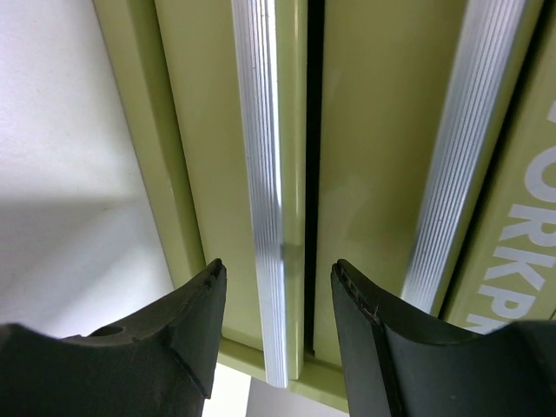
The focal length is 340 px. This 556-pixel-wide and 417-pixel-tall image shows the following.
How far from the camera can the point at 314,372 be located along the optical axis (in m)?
0.200

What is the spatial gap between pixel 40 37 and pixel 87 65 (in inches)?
0.68

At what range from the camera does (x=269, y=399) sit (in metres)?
0.451

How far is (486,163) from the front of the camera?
0.103 metres

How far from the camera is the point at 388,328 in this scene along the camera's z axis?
2.80 inches

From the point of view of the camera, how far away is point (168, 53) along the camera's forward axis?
0.128 metres

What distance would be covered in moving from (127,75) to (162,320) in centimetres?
9.9

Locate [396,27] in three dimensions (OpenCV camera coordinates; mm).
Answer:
(34, -54, 100)

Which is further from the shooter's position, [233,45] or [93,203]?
[93,203]

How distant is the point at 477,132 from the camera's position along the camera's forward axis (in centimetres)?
9.7

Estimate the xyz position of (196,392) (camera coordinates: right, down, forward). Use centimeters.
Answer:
(-2.3, 4.9, 9.1)

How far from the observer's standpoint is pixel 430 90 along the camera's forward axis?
104 mm

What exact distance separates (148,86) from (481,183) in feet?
0.407

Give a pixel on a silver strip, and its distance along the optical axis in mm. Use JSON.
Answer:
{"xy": [261, 174], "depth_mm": 124}

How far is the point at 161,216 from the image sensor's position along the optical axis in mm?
171

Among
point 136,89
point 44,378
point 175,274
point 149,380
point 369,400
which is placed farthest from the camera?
point 175,274

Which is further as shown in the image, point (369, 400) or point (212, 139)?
point (212, 139)
